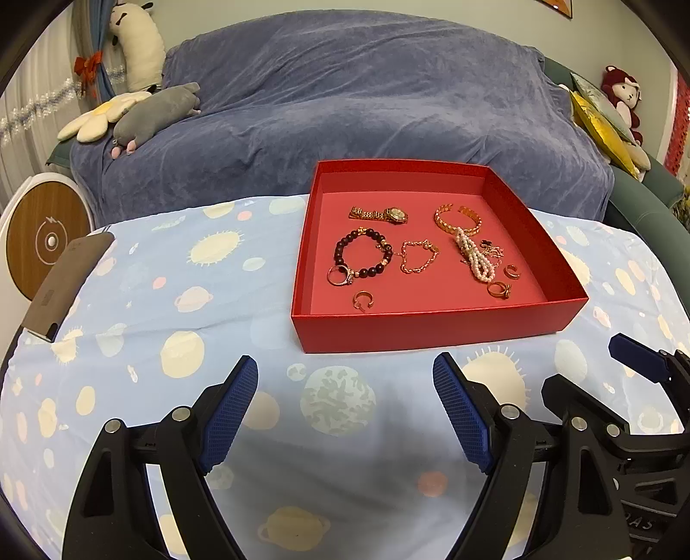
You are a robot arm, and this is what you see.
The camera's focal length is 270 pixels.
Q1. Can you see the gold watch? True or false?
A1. True.

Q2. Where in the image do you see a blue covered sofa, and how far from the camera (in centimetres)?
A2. (345, 108), 68 centimeters

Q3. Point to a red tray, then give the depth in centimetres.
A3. (431, 332), 18 centimeters

